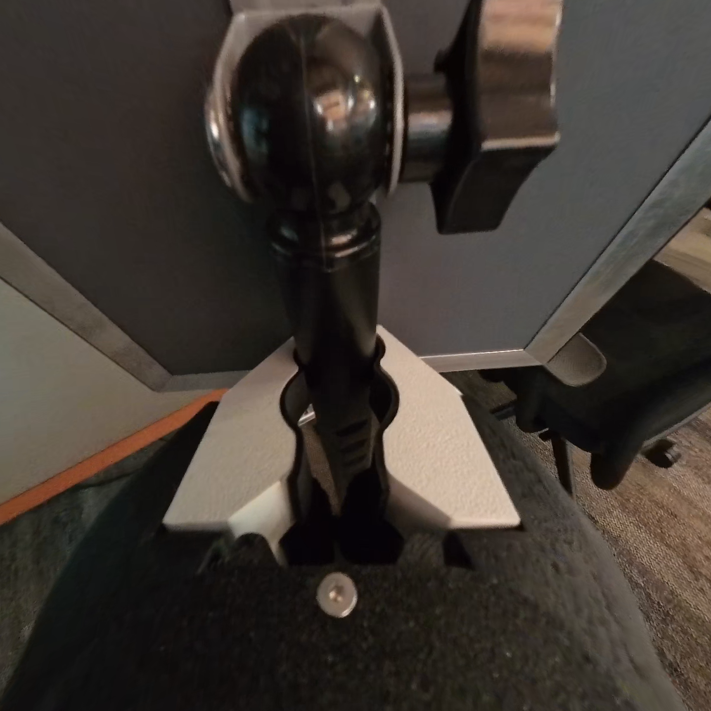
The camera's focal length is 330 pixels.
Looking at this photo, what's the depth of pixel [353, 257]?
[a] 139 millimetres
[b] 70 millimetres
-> b
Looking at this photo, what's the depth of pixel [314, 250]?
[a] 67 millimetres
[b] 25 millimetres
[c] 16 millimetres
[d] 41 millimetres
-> a
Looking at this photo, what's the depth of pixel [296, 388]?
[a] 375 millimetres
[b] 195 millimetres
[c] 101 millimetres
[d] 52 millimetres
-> c
